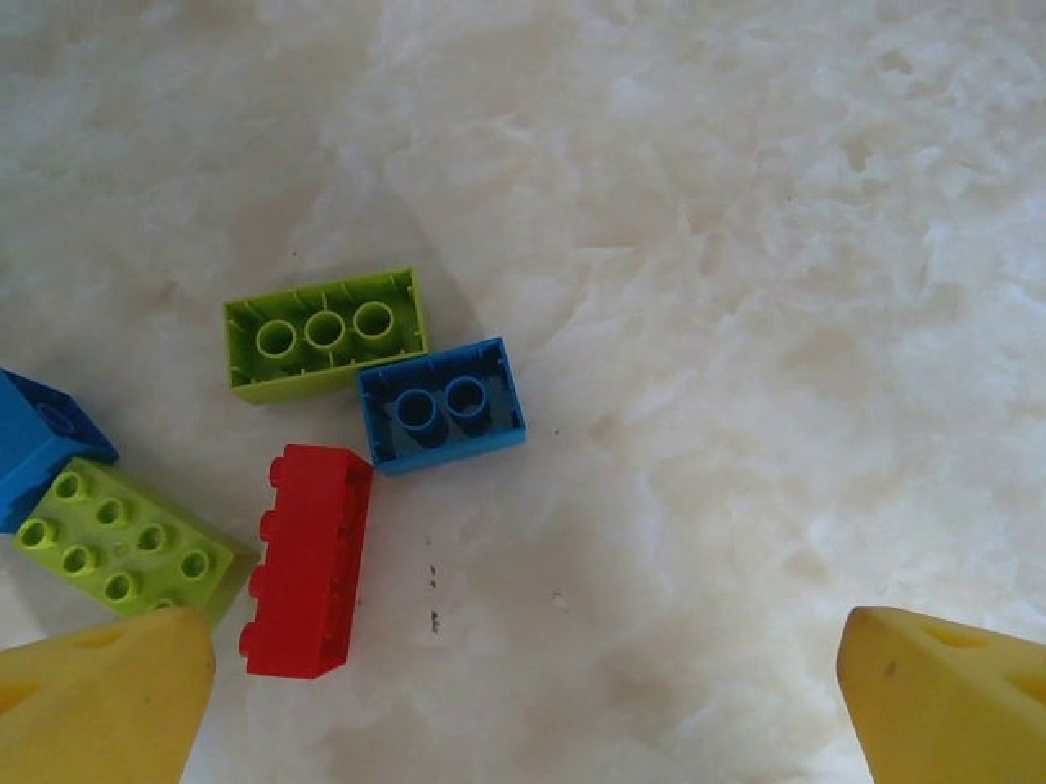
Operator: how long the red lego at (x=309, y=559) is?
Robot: ~63 mm
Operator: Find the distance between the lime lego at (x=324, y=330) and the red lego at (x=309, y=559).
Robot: ~76 mm
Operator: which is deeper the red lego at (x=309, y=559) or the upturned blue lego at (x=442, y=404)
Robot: The upturned blue lego
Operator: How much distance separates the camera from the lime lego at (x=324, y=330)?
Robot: ~214 mm
